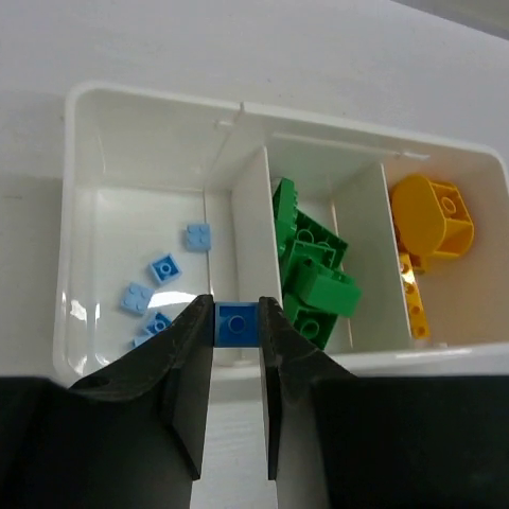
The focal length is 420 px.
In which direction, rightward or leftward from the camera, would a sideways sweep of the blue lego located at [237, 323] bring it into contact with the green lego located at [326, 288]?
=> rightward
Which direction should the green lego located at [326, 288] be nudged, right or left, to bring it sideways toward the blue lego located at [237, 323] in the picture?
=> left
